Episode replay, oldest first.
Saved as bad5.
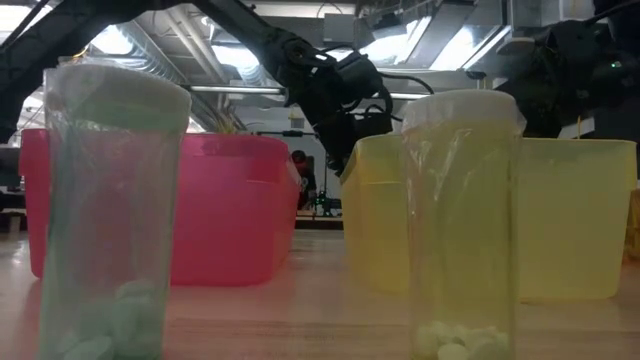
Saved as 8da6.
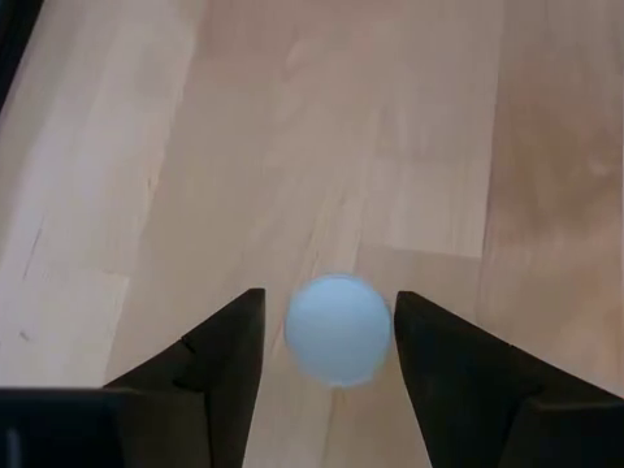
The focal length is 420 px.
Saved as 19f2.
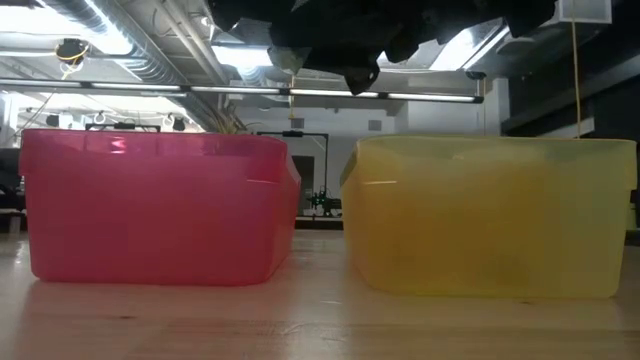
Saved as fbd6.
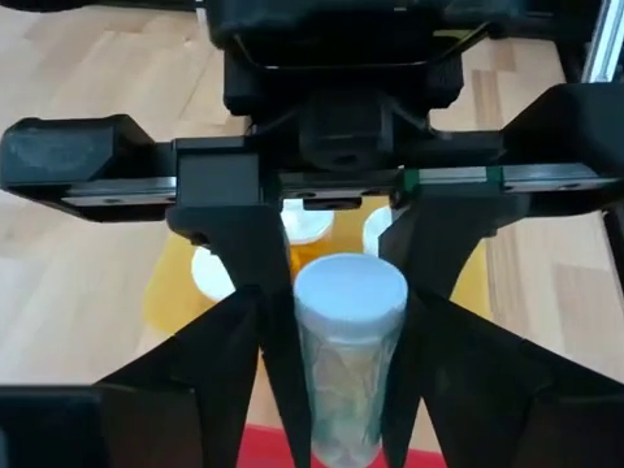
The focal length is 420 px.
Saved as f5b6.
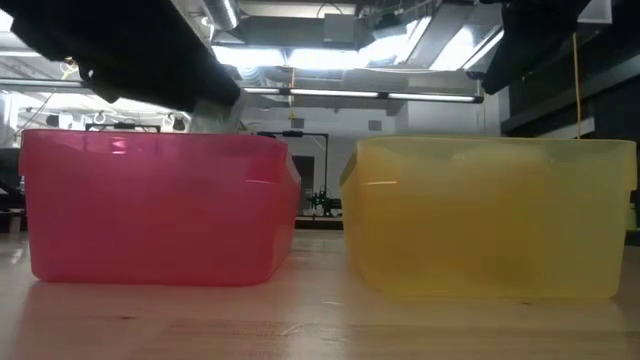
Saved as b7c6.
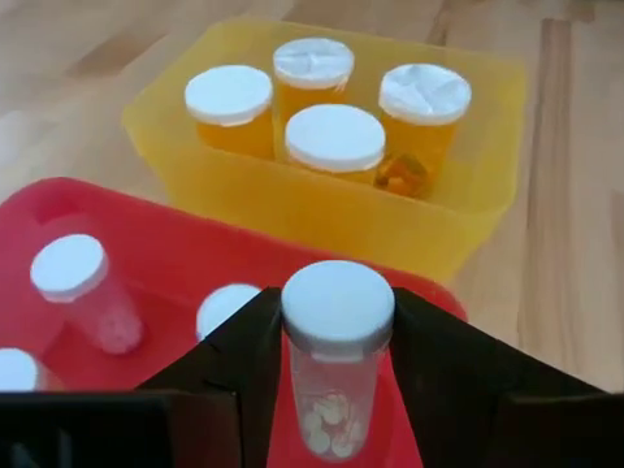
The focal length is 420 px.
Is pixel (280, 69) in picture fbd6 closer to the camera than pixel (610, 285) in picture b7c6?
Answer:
Yes
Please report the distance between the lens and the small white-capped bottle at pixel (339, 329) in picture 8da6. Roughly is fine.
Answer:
~10 cm
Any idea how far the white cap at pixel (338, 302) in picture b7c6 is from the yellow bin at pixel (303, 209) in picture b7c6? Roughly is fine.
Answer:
~10 cm
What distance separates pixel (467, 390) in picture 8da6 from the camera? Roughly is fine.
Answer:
~7 cm
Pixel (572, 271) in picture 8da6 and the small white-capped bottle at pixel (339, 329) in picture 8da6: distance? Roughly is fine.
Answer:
~11 cm
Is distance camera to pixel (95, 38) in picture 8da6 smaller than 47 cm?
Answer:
Yes
